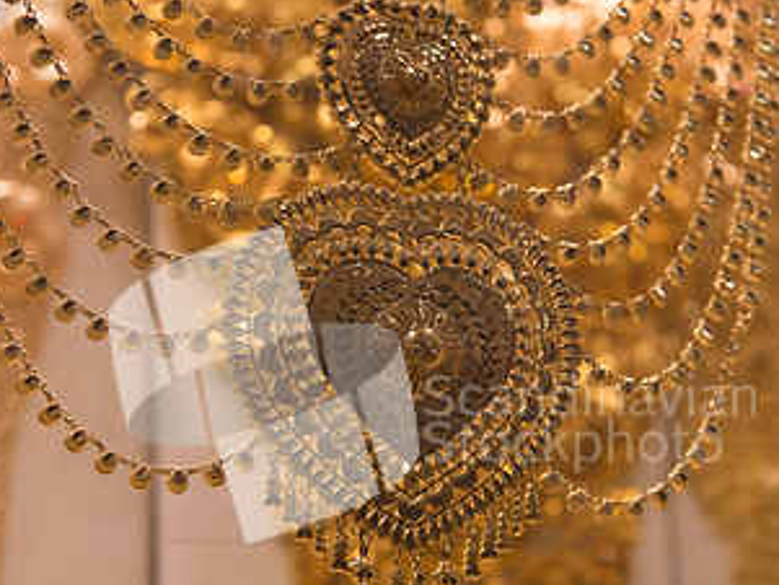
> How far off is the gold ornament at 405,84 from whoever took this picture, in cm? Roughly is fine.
Estimated at 29 centimetres.
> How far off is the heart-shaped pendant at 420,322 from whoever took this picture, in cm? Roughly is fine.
Estimated at 29 centimetres.
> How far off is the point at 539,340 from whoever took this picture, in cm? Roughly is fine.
Estimated at 29 centimetres.
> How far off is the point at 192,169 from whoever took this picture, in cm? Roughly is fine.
Estimated at 36 centimetres.
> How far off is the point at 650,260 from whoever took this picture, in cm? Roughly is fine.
Estimated at 39 centimetres.
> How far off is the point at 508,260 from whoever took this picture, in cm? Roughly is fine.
Estimated at 30 centimetres.
